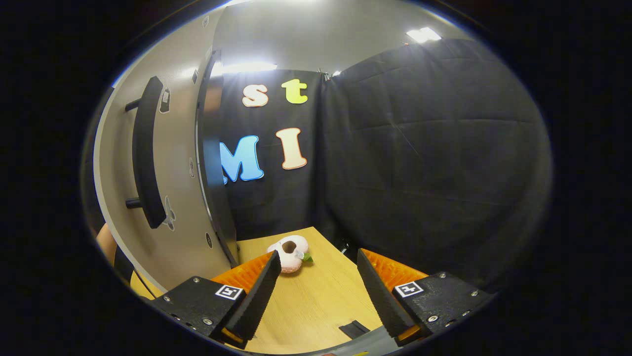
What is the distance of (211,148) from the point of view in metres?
0.419

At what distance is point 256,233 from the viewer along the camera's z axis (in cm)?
88.4

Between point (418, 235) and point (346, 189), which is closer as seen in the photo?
point (418, 235)

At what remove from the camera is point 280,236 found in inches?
31.54

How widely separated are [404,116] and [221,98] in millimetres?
1102

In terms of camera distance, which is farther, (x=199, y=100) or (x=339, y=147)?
(x=339, y=147)

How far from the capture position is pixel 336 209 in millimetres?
973

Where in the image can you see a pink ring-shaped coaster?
[288, 253]

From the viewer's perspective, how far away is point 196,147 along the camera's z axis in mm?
305

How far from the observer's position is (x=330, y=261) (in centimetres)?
57.3

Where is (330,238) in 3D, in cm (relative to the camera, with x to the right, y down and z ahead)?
(10.1, 46.9, 107.9)

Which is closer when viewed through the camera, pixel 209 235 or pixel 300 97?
pixel 209 235

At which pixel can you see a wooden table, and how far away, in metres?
[316, 301], 0.358 metres

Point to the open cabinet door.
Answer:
[177, 198]

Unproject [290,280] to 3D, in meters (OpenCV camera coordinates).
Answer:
(-0.096, 0.412, 0.473)

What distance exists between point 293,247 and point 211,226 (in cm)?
33.7

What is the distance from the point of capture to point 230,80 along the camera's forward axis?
31.72 inches

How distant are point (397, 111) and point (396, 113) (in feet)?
0.057

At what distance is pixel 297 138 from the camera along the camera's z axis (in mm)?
968

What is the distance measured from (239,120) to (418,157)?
1.004m

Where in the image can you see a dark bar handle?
(145, 153)
